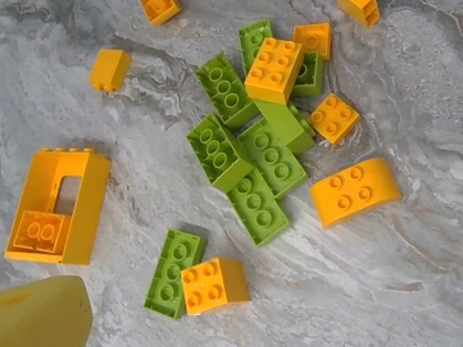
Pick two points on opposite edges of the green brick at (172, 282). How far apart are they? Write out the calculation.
Real span ≈ 6.4 cm
Endpoints: (162, 313), (188, 233)
Apparent span = √((188 − 162)² + (313 − 233)²) = 84 px
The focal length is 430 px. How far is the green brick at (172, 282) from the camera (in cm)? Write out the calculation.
Depth = focal length × real span / apparent span = 430 × 6.4 / 84 = 32.8 cm
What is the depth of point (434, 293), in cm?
28.8
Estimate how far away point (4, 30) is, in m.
0.54
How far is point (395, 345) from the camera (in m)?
0.28
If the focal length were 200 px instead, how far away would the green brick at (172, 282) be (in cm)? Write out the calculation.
Depth = focal length × real span / apparent span = 200 × 6.4 / 84 = 15.2 cm
